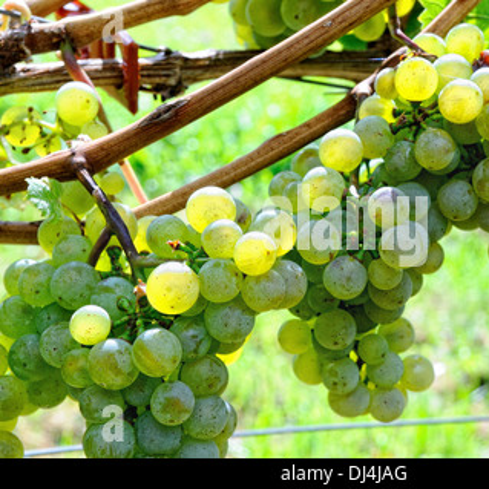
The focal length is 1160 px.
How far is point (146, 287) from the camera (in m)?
0.314
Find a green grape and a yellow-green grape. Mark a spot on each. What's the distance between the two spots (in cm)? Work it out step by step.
Green grape: at (109, 443), depth ≈ 31.6 cm
Yellow-green grape: at (172, 288), depth ≈ 30.9 cm
Offset in the image plane ≈ 4.6 cm
Depth offset = 31.6 - 30.9 = 0.7 cm
Straight-line distance = √(offset in the image plane² + depth offset²) = √(4.6² + 0.7²) = 4.7 cm
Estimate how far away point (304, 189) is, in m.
0.341
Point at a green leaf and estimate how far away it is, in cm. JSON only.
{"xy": [45, 196], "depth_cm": 33.2}
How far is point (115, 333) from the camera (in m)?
0.322
